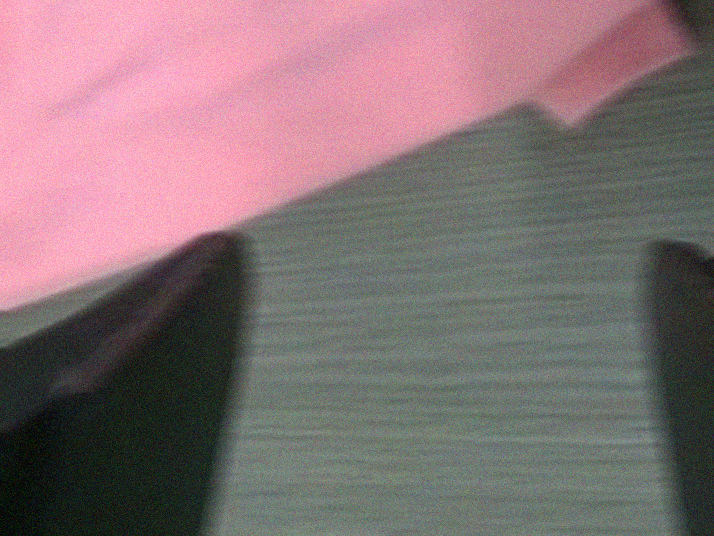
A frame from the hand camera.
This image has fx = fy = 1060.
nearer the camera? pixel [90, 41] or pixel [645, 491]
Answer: pixel [645, 491]
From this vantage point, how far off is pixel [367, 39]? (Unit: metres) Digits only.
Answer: 0.254
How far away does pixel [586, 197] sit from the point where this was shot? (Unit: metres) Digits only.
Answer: 0.247
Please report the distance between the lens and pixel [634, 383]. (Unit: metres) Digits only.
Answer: 0.253
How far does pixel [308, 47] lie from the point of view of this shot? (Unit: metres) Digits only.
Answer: 0.260
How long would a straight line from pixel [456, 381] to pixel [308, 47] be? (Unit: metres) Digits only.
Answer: 0.093
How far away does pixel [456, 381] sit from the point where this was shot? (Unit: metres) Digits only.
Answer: 0.275
